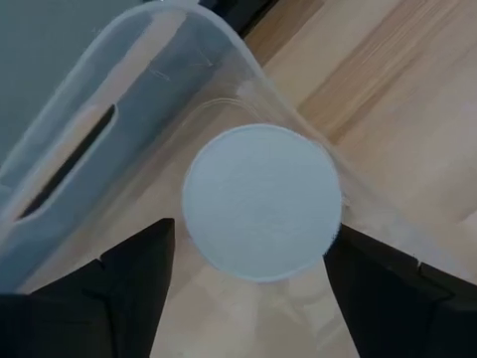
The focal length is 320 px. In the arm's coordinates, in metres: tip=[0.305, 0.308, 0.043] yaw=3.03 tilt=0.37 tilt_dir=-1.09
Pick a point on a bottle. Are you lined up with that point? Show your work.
Bottle: at (259, 202)
Spot straight below the gripper: (254, 238)
Offset right in the image ≈ 0.005 m
Offset up in the image ≈ 0.016 m
Image right, in the arm's axes = (cos(yaw), sin(yaw)) = (cos(3.03), sin(3.03)) = (-0.994, 0.111)
Image up, in the arm's axes = (-sin(yaw), cos(yaw)) = (-0.111, -0.994)
Move = offset right × image right + offset up × image up = 0.005 × (-0.994, 0.111) + 0.016 × (-0.111, -0.994) = (-0.007, -0.015) m
New position = tip + move = (0.305, 0.308) + (-0.007, -0.015) = (0.298, 0.293) m
Length of the move = √((-0.007)² + (-0.015)²) = 0.017 m
Lined up (within 0.02 m)? 0.017 < 0.02, so yes
